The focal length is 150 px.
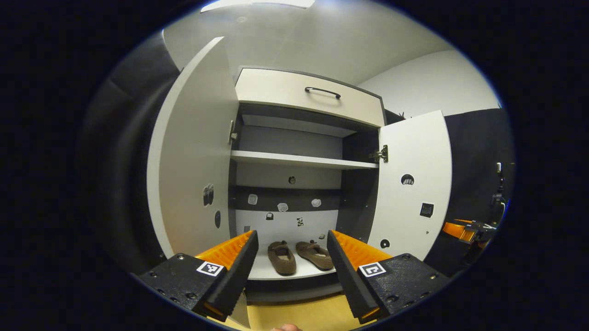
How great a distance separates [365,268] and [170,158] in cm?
16.9

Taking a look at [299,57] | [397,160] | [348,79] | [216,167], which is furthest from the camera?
[348,79]

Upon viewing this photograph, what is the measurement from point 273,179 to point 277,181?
2.1cm

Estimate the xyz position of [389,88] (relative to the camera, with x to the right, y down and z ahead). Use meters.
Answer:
(1.301, -1.252, 1.423)

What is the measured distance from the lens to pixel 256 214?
0.587 m

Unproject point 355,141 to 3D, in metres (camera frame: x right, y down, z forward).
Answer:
(0.265, -0.129, 0.593)

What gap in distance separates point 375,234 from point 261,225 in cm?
46.7

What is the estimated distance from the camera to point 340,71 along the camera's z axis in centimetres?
158.3

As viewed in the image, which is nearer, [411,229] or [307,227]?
[411,229]

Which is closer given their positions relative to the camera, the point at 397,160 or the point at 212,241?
the point at 212,241

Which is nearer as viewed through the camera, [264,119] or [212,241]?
[212,241]

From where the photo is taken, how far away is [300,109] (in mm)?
376

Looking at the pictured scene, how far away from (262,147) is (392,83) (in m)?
2.054

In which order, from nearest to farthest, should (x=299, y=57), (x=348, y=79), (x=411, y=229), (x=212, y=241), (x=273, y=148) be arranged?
(x=212, y=241)
(x=411, y=229)
(x=273, y=148)
(x=299, y=57)
(x=348, y=79)

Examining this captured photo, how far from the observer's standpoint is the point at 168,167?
0.287 feet

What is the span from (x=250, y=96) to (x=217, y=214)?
332 millimetres

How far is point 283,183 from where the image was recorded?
62.1 centimetres

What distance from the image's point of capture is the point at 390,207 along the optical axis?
0.372 metres

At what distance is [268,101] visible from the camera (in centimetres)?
34.6

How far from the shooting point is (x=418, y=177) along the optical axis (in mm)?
289

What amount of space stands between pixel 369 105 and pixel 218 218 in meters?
0.590

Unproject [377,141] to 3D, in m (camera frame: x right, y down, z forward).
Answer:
(0.296, -0.106, 0.459)

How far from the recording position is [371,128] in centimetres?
45.9
